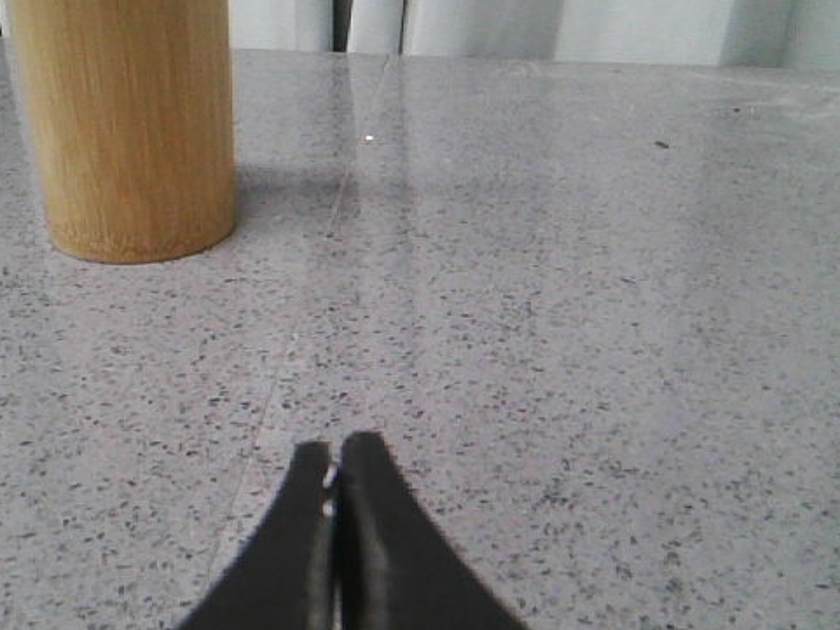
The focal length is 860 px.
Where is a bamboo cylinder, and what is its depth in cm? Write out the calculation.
Position in the image: (123, 74)
Edge pixels: (16, 89), (230, 59)
Size in the image = √((230 - 16)² + (89 - 59)²) = 216 px
Real size ≈ 8.2 cm
Distance from the camera = focal length · real size / size in the image = 860 · 8.2 / 216 = 32.6 cm
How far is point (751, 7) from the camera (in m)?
0.619
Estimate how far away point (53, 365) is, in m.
0.279
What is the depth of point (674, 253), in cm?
35.5
